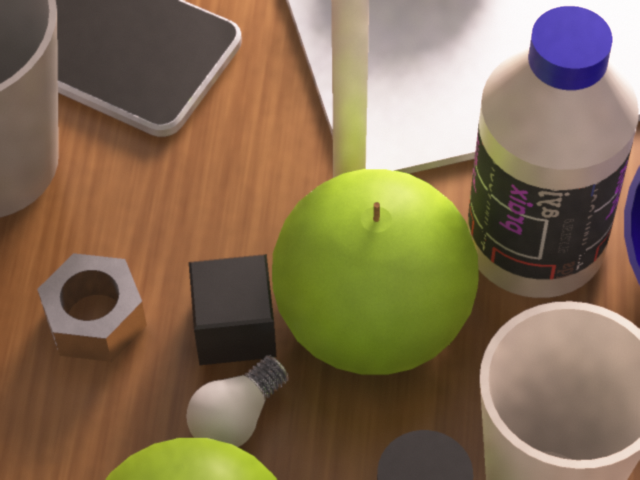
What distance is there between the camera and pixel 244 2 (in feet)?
2.631

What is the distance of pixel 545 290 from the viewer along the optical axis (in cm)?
70.5

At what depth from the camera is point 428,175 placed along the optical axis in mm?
746

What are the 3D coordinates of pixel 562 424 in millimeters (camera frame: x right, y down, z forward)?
(95, 72, 650)

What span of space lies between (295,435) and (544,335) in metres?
0.126

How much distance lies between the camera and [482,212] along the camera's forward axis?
26.95 inches

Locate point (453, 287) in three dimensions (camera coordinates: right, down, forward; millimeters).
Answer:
(52, 18, 645)

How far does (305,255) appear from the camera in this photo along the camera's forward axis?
64.4 cm

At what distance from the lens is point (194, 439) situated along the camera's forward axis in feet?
2.001

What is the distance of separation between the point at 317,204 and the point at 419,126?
0.117m

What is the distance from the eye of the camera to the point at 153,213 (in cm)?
73.6

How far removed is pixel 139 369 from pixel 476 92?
20.3cm

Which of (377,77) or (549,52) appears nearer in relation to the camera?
(549,52)

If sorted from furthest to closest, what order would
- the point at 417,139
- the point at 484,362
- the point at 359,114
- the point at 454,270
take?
the point at 417,139, the point at 359,114, the point at 454,270, the point at 484,362

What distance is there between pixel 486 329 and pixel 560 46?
0.144 m

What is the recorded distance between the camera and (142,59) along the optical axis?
773 mm

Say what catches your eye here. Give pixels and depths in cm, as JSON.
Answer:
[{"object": "bulb", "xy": [234, 403], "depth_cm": 65.5}, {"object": "cube", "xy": [232, 309], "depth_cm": 67.2}]

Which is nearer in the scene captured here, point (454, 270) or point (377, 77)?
point (454, 270)
